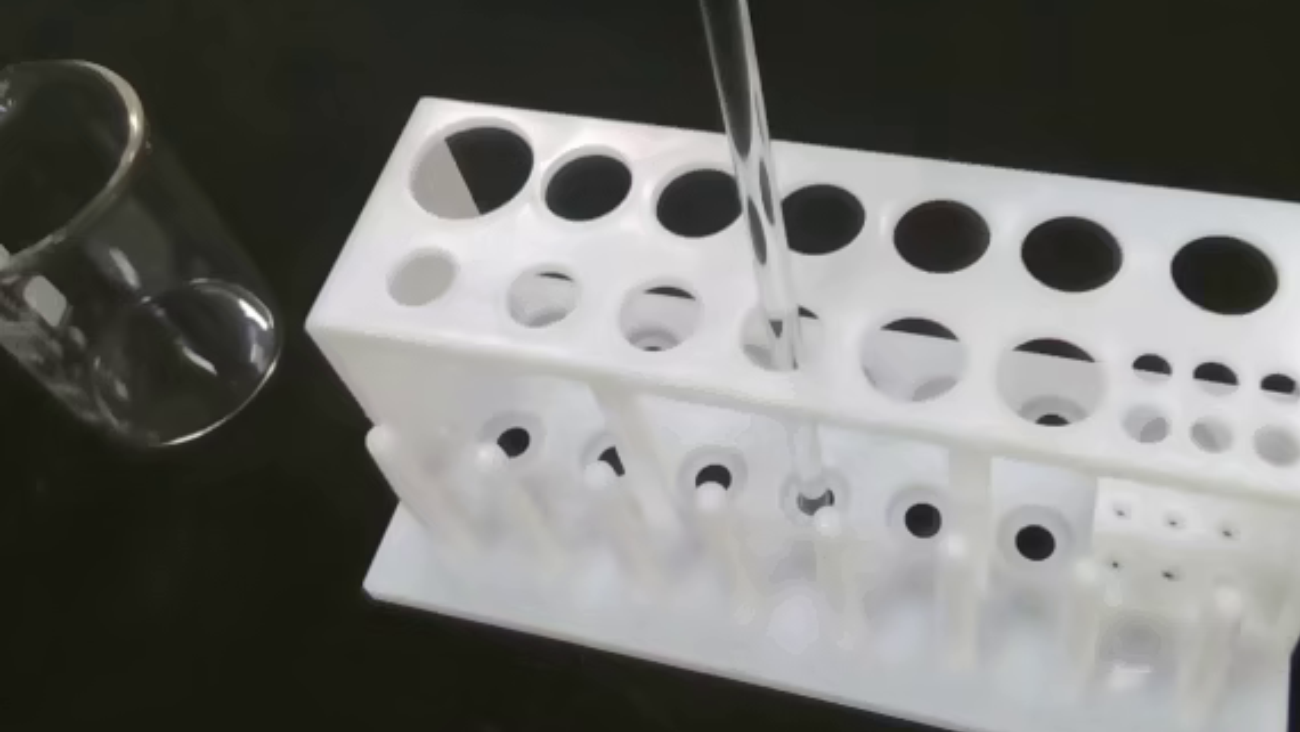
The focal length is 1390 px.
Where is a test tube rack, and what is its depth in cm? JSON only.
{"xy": [1102, 379], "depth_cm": 29.3}
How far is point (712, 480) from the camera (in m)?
0.384
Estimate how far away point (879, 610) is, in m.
0.354
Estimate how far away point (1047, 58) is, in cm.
45.9
